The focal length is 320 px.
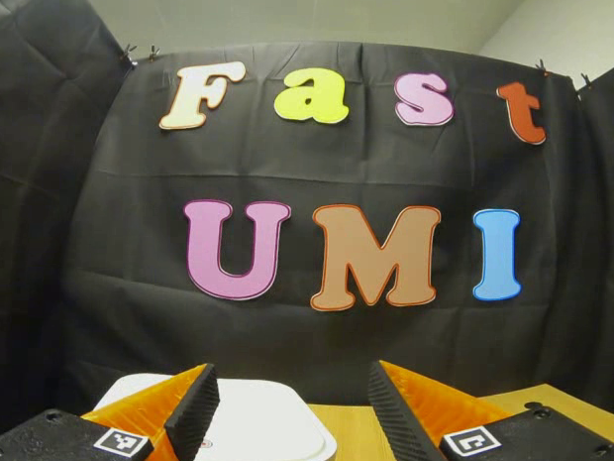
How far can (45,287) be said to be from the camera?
0.699 meters

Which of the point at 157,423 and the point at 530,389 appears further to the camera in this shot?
the point at 530,389

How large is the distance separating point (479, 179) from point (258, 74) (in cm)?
77.9

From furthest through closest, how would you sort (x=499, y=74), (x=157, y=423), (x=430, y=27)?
(x=430, y=27) → (x=499, y=74) → (x=157, y=423)

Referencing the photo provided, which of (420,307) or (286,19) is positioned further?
(286,19)

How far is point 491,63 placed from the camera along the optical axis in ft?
2.744

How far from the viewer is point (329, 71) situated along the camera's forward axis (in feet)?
2.912

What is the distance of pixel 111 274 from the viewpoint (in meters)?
0.795

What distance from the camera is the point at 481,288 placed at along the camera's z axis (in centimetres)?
73.5

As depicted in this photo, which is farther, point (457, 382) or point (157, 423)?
point (457, 382)

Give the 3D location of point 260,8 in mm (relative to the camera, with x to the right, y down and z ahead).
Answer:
(-293, -1656, 1566)

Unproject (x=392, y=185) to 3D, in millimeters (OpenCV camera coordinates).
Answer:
(221, -128, 777)

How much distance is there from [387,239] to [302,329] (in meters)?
0.338

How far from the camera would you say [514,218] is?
73.6cm

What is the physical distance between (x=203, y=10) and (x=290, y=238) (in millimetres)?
1966

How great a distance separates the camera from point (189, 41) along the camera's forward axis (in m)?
1.836

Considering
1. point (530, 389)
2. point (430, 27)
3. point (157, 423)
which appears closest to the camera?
point (157, 423)

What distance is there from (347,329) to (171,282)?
48.8 cm

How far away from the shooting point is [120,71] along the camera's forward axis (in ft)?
2.927

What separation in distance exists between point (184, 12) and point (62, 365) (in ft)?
7.750

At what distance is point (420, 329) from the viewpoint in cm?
76.1

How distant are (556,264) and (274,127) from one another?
91.9 cm

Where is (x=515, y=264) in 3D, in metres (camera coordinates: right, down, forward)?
(0.570, 0.111, 0.720)
